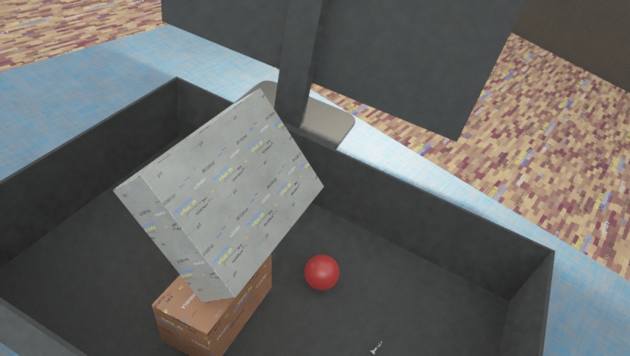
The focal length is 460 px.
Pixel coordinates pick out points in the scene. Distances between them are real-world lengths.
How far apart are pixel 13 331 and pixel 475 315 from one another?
0.551 m

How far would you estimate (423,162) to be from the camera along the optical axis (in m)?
0.876

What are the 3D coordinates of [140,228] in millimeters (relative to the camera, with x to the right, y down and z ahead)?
(-244, 71, 646)

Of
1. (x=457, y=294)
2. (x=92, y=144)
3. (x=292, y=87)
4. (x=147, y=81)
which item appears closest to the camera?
(x=92, y=144)

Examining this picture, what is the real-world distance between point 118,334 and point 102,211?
0.196 meters

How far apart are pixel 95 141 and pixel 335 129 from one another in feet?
1.412

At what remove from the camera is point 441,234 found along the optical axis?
0.656 meters

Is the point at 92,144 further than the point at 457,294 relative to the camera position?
No

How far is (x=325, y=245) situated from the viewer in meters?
0.683

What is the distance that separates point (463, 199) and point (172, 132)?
51.9 cm

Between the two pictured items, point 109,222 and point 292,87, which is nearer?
point 109,222

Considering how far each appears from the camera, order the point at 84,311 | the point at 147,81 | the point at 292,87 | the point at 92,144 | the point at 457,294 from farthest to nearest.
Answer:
1. the point at 147,81
2. the point at 292,87
3. the point at 457,294
4. the point at 92,144
5. the point at 84,311

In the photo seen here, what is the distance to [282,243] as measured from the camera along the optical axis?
67.1 cm

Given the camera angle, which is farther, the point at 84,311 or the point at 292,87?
the point at 292,87

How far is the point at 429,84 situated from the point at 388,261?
0.945 feet

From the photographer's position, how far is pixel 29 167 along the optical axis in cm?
53.9

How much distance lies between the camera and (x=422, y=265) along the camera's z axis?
68.7 centimetres

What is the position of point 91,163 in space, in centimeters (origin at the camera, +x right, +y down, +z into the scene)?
(-30.6, -2.0, 63.2)

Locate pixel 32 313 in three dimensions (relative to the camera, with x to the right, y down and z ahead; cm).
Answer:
(-32.6, 15.6, 53.2)

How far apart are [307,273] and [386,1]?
0.416 metres

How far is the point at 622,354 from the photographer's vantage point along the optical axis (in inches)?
25.16

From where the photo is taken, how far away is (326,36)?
765mm

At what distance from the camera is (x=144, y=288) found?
580 mm
